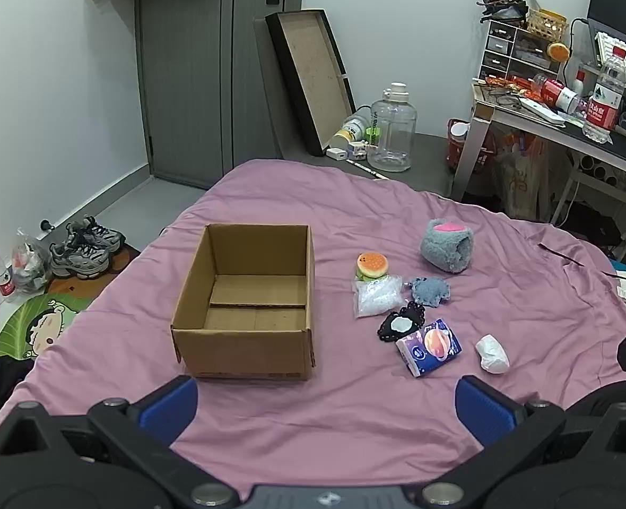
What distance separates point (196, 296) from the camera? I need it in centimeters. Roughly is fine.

49 cm

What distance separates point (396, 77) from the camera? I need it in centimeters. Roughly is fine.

117 cm

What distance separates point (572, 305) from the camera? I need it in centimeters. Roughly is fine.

56 cm

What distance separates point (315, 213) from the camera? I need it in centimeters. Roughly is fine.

74 cm

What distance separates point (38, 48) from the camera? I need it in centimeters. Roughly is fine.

101 cm

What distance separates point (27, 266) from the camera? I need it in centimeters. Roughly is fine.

110 cm

